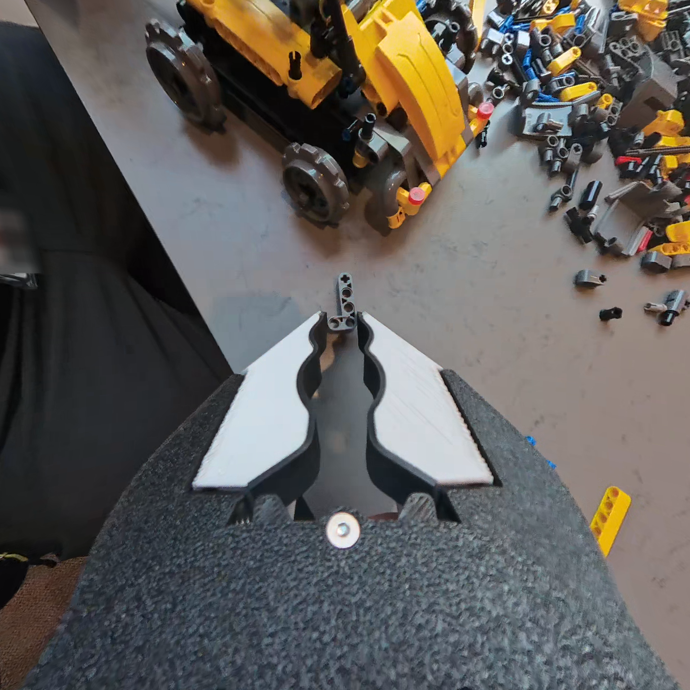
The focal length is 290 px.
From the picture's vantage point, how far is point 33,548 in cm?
23.9

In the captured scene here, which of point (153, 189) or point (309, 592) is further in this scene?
point (153, 189)

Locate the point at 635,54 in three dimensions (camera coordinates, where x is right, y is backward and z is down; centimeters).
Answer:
(19.7, -19.6, -19.7)

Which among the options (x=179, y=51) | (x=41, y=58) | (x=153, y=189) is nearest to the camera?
(x=179, y=51)

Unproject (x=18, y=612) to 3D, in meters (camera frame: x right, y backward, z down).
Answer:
(-0.773, -0.686, 0.633)

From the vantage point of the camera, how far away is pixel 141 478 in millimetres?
64

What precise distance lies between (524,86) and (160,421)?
35.4 centimetres

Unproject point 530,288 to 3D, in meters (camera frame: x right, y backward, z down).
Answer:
(0.114, -0.177, -0.035)

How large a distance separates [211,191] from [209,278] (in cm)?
4.9

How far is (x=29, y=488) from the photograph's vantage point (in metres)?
0.223

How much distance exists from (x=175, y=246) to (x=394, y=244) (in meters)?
0.119

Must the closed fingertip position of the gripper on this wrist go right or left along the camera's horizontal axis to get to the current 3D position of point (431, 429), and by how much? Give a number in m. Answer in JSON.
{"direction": "right", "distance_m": 0.023}

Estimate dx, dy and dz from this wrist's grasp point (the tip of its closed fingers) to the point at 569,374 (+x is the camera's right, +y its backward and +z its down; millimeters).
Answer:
(136, -22, 32)

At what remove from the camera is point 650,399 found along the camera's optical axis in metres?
0.180

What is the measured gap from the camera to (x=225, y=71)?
0.468 ft

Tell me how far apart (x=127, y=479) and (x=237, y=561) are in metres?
0.256

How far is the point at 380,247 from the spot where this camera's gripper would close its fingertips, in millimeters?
50

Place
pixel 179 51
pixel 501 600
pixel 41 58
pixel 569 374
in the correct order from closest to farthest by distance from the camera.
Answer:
pixel 501 600
pixel 179 51
pixel 569 374
pixel 41 58

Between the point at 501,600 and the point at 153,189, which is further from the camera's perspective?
the point at 153,189

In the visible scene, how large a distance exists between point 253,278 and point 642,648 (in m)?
0.168

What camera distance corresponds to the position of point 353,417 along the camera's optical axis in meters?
0.155

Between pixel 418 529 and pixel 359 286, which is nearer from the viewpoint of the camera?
pixel 418 529

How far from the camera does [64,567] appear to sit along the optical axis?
72.3 centimetres

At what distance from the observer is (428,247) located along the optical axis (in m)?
0.171

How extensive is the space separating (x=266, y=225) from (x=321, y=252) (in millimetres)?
33

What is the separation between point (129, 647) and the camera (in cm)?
3.9

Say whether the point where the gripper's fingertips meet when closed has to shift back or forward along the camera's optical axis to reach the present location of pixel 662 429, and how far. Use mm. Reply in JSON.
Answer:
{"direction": "forward", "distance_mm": 26}
